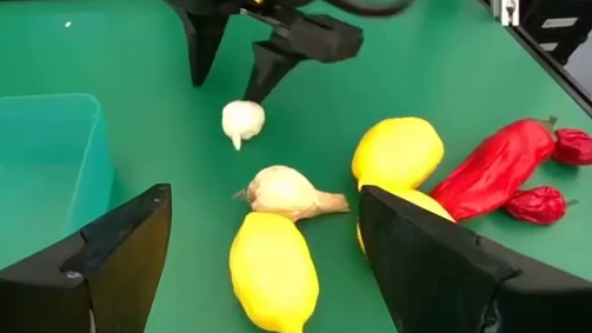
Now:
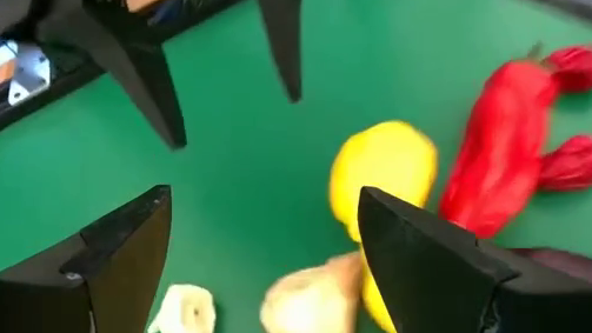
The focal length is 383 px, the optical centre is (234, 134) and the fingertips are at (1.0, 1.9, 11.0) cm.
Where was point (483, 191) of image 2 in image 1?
[467, 191]
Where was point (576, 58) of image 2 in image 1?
[576, 138]
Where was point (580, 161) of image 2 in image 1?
[543, 203]
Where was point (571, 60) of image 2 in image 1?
[572, 139]
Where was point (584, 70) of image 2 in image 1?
[576, 149]
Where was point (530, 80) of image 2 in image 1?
[537, 137]
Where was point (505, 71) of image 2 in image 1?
[523, 124]
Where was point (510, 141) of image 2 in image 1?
[502, 170]
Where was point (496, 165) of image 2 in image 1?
[484, 180]
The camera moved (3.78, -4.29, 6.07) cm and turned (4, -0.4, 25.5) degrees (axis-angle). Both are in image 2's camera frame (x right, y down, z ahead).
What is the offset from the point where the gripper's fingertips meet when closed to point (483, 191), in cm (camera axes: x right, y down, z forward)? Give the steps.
Same point in image 1: (467, 191)
Lens distortion: small
Without the rotation = (467, 191) rotated by (-4, 0.4, -25.5) degrees = (479, 110)
Parallax in y = 110 - 191 = -81 px
Pixels from centre = 110 - 134 = -24 px
Depth = (focal length * move down - pixels from centre * move ahead) / parallax = (383 * (-4.29) - (-24) * 6.07) / (-81) = (-1643.07 - (-145.68)) / (-81) = -1497.39 / (-81) = 18.5 cm
Right of the camera: about 12.2 cm
Down from the camera: about 2.8 cm
Offset = (right, down, depth) - fingertips = (12.2, 2.8, 18.5) - (1.0, 1.9, 11.0) = (11.2, 0.9, 7.5) cm
Between the fingers? no
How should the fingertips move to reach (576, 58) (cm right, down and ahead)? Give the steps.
Same point in image 1: (576, 138)
Lens distortion: small
Without the rotation = (576, 138) rotated by (-4, 0.4, -25.5) degrees = (551, 16)
Parallax in y = 16 - 58 = -42 px
Pixels from centre = 16 - 134 = -118 px
Depth = (focal length * move down - pixels from centre * move ahead) / parallax = (383 * (-4.29) - (-118) * 6.07) / (-42) = (-1643.07 - (-716.26)) / (-42) = -926.81 / (-42) = 22.1 cm
Right of the camera: about 20.1 cm
Down from the camera: about -4.4 cm
Offset = (right, down, depth) - fingertips = (20.1, -4.4, 22.1) - (1.0, 1.9, 11.0) = (19.1, -6.3, 11.1) cm
Between the fingers? no
